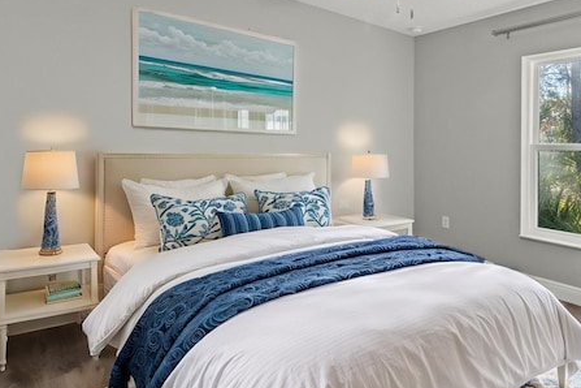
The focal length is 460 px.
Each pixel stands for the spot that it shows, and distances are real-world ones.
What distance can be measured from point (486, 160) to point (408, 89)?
3.99 feet

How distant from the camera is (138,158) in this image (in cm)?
324

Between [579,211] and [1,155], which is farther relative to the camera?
[579,211]

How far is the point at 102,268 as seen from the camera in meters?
3.17

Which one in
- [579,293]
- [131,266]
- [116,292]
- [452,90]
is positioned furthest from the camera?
[452,90]

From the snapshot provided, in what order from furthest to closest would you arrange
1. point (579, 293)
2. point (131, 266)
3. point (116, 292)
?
point (579, 293) → point (131, 266) → point (116, 292)

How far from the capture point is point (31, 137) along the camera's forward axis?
2.94m

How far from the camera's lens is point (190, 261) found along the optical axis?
228cm

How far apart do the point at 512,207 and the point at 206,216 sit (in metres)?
2.82

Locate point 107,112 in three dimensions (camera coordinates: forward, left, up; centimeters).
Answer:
(319, 124, 55)

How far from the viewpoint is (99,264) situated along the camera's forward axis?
317cm

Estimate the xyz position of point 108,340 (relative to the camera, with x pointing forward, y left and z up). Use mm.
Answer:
(2193, 828, -667)

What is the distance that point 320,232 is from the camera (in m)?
2.79

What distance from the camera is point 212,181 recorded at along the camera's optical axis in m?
3.38

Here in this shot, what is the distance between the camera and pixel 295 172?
4.02 m

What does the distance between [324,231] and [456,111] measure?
250 centimetres

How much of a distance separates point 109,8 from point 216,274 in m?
2.12

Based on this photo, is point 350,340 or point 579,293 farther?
point 579,293

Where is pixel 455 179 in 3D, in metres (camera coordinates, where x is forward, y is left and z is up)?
(4.60, -1.69, 0.15)

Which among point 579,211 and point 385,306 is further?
point 579,211

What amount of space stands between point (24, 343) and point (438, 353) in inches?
97.4

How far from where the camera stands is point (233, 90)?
3.70 m

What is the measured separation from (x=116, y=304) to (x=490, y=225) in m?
3.44
